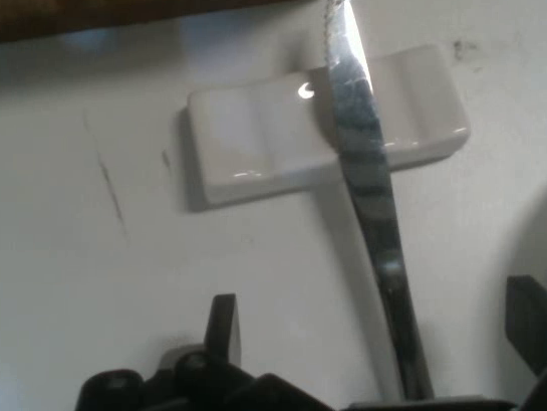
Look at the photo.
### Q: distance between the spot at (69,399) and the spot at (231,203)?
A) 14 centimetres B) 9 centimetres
B) 9 centimetres

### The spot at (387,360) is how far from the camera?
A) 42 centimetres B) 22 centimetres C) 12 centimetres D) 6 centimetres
B) 22 centimetres

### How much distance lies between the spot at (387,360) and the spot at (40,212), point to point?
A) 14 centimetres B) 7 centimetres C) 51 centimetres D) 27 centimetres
A) 14 centimetres

